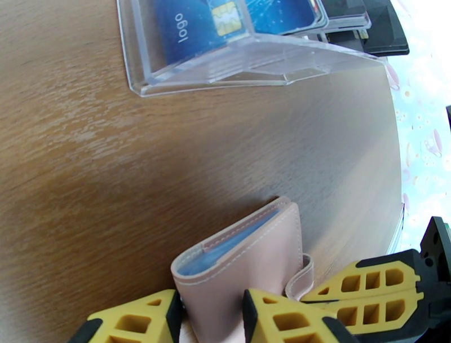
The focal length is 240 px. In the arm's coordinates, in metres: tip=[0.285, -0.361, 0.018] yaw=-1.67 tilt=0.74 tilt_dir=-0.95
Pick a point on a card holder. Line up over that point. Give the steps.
Card holder: at (248, 262)
Going straight down, the gripper lands at: (220, 293)
Offset right in the image: about 0.007 m
Offset up in the image: about 0.016 m
Image right, in the arm's axes = (cos(yaw), sin(yaw)) = (cos(-1.67), sin(-1.67)) = (-0.099, -0.995)
Image up, in the arm's axes = (-sin(yaw), cos(yaw)) = (0.995, -0.099)
Move = offset right * image right + offset up * image up = 0.007 * (-0.099, -0.995) + 0.016 * (0.995, -0.099) = (0.015, -0.009) m
Goal = tip + move = (0.285, -0.361) + (0.015, -0.009) = (0.300, -0.370) m
Length of the move = sqrt(0.015^2 + (-0.009)^2) = 0.017 m
Lined up to begin with (within 0.02 m)? 0.017 < 0.02, so yes
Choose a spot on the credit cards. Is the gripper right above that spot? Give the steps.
Credit cards: at (225, 16)
Going straight down, the gripper lands at: (220, 293)
Offset right in the image: about -0.018 m, ignoring height (the point only appears right of the landing spot because of the viewpoint)
Offset up in the image: about 0.095 m
Image right, in the arm's axes = (cos(yaw), sin(yaw)) = (cos(-1.67), sin(-1.67)) = (-0.099, -0.995)
Image up, in the arm's axes = (-sin(yaw), cos(yaw)) = (0.995, -0.099)
Move = offset right * image right + offset up * image up = -0.018 * (-0.099, -0.995) + 0.095 * (0.995, -0.099) = (0.096, 0.009) m
Goal = tip + move = (0.285, -0.361) + (0.096, 0.009) = (0.381, -0.352) m
Length of the move = sqrt(0.096^2 + 0.009^2) = 0.096 m
Lined up (within 0.02 m)? 0.096 >= 0.02, so no
